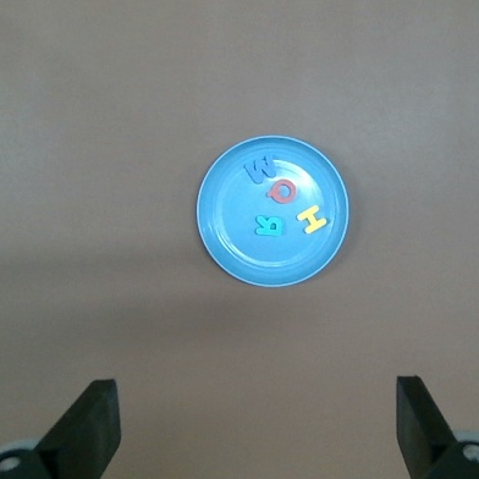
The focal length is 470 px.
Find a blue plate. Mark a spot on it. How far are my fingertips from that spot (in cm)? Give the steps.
Where the fingertips would meet: at (258, 384), depth ≈ 16.4 cm
Blue plate: at (271, 198), depth ≈ 63.3 cm
Ahead = object depth - fingertip depth = 63.3 - 16.4 = 46.9 cm
Right of the fingertips ≈ -1.3 cm
Down from the fingertips ≈ -7.8 cm
Straight-line distance = sqrt(ahead^2 + right^2 + down^2) = sqrt(46.9^2 + (-1.3)^2 + (-7.8)^2) = 47.6 cm
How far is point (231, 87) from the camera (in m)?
0.63
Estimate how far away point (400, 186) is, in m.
0.64
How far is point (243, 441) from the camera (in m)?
0.66
